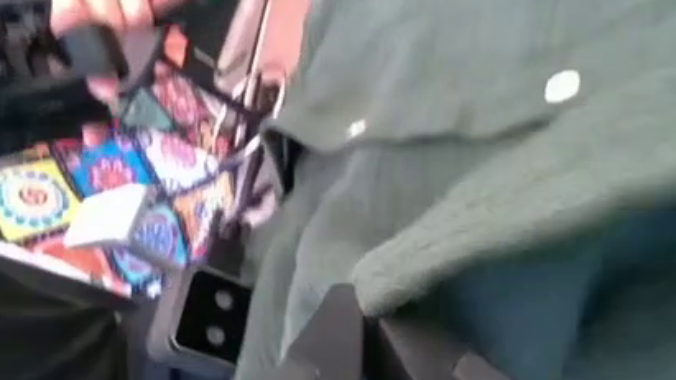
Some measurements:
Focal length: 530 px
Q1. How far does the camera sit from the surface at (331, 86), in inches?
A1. 13.2 in

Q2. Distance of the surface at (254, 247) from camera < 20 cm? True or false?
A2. false

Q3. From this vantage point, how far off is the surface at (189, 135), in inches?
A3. 96.2 in

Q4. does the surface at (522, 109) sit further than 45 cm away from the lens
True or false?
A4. false

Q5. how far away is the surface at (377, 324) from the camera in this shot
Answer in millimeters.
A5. 86 mm

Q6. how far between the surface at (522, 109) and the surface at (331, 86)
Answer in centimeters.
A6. 14.9 cm

